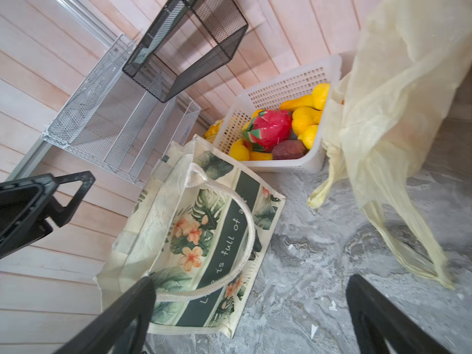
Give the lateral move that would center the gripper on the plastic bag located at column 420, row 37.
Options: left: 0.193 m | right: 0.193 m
right: 0.193 m
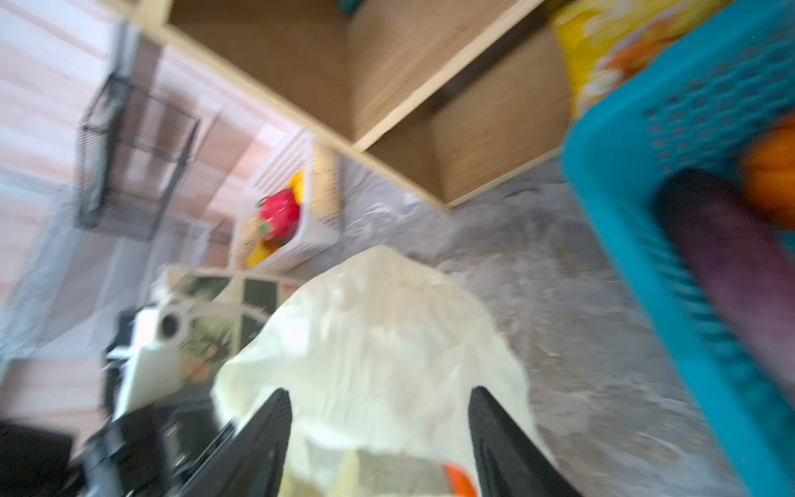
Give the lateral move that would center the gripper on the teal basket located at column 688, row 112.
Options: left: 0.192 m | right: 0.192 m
right: 0.192 m
